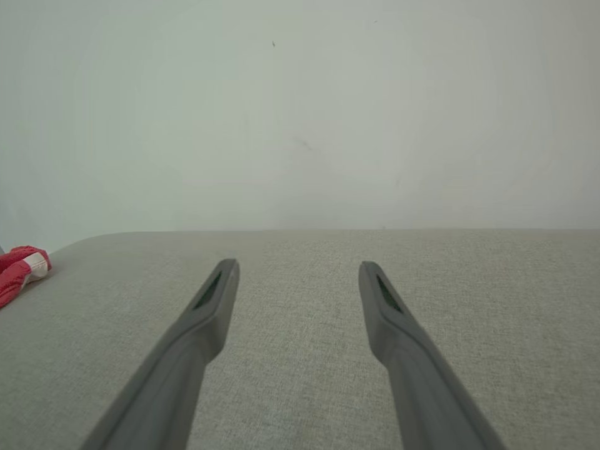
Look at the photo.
The camera sees point (x=209, y=149) at a depth of 635 millimetres.
The depth at point (x=319, y=126) is 539 millimetres.
The image puts point (x=39, y=192) at a depth of 901 millimetres.
The depth of point (x=115, y=340) is 273 millimetres.
The distance from the camera to point (x=306, y=94) is 526 millimetres.
In terms of distance to the camera, between point (x=104, y=117) and point (x=345, y=350) the larger belongs to point (x=104, y=117).
